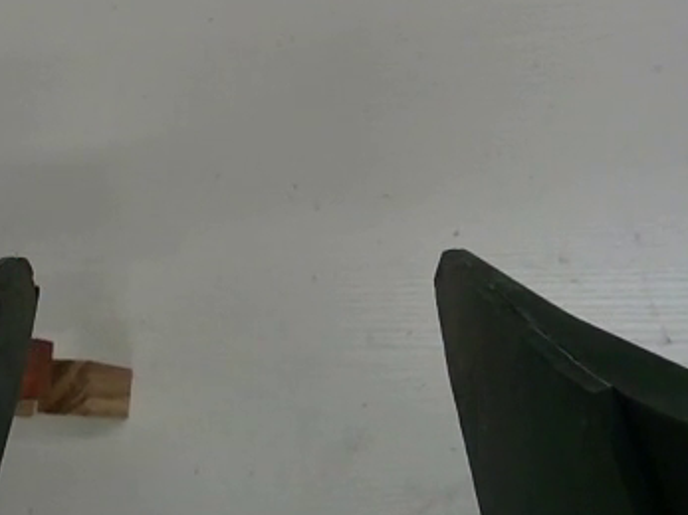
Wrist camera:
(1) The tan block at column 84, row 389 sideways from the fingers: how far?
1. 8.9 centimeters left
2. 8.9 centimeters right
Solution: 1
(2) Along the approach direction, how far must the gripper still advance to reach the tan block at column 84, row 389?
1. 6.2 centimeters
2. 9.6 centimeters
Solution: 2
